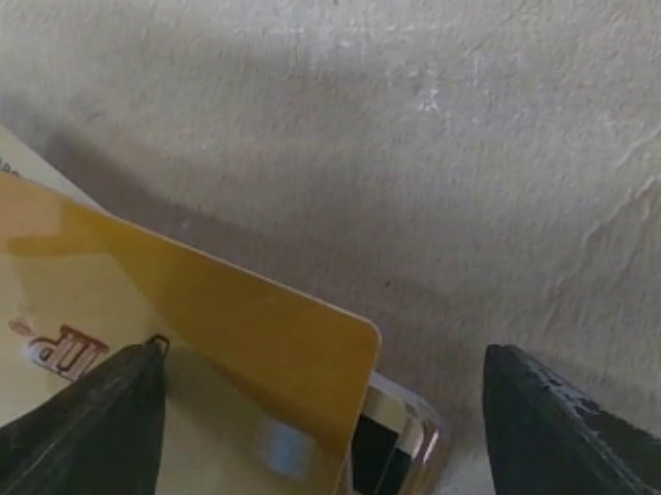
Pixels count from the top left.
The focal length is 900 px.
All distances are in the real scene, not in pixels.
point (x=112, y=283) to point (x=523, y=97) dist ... 76 millimetres.
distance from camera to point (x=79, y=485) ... 97 millimetres.
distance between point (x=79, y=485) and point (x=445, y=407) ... 78 millimetres.
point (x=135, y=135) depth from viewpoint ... 174 millimetres.
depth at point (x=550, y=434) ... 107 millimetres.
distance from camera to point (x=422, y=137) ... 152 millimetres.
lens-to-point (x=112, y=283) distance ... 155 millimetres.
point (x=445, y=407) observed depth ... 159 millimetres.
